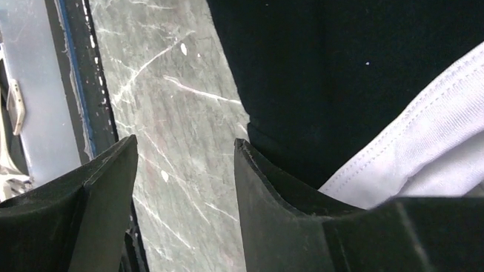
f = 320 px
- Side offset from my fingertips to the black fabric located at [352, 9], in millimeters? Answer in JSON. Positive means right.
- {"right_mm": 62}
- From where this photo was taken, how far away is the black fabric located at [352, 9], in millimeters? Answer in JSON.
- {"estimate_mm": 116}
